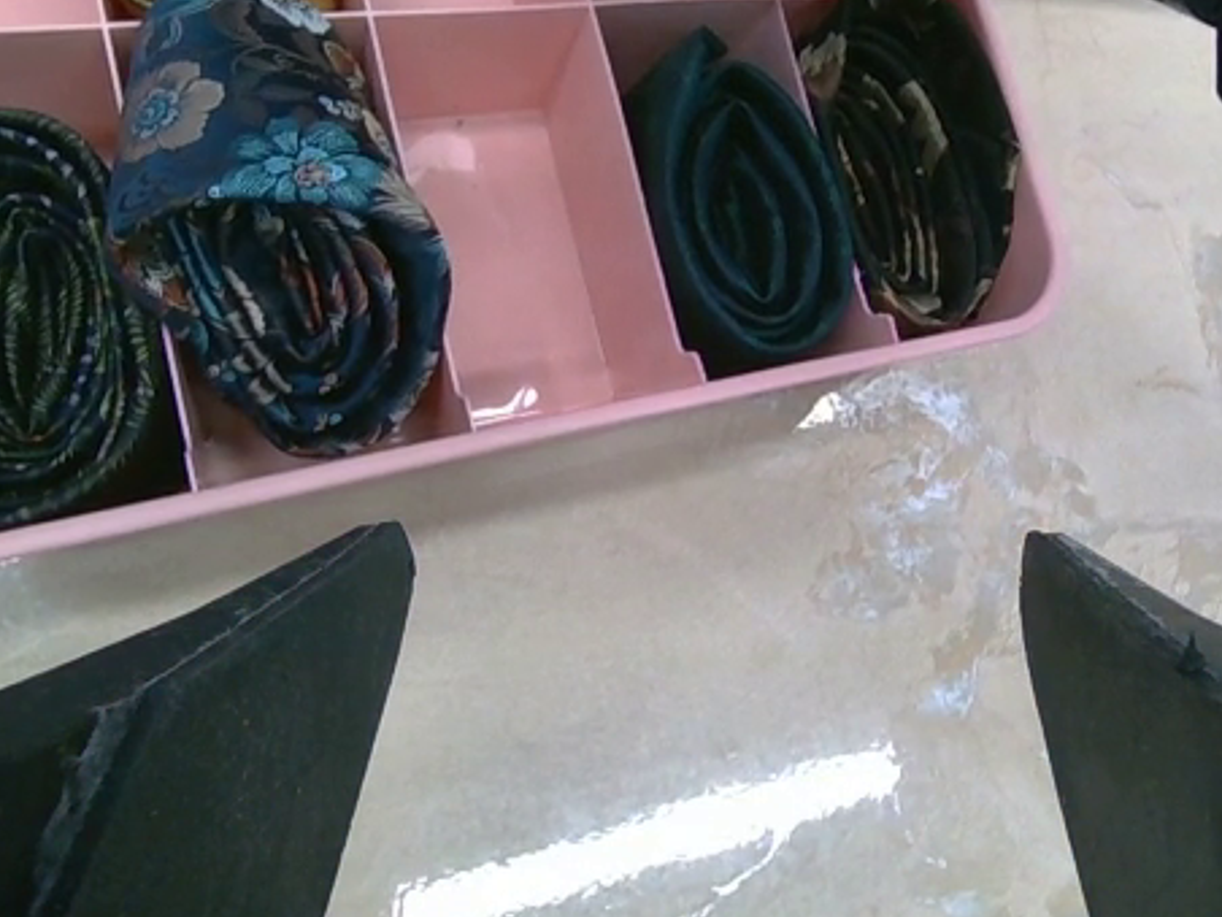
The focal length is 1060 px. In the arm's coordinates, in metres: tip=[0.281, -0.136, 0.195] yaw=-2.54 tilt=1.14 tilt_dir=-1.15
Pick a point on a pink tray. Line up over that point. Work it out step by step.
Pink tray: at (466, 47)
Spot straight below the gripper: (507, 609)
Error right in the image ~ -0.030 m
Error up in the image ~ 0.149 m
Image right, in the arm's axes = (cos(yaw), sin(yaw)) = (cos(-2.54), sin(-2.54)) = (-0.824, -0.566)
Image up, in the arm's axes = (-sin(yaw), cos(yaw)) = (0.566, -0.824)
Move = error right * image right + error up * image up = -0.030 * (-0.824, -0.566) + 0.149 * (0.566, -0.824) = (0.109, -0.106) m
Goal = tip + move = (0.281, -0.136) + (0.109, -0.106) = (0.390, -0.242) m
Distance to move = sqrt(0.109**2 + (-0.106)**2) = 0.152 m
Lined up before moving (within 0.02 m)? 0.152 >= 0.02, so no
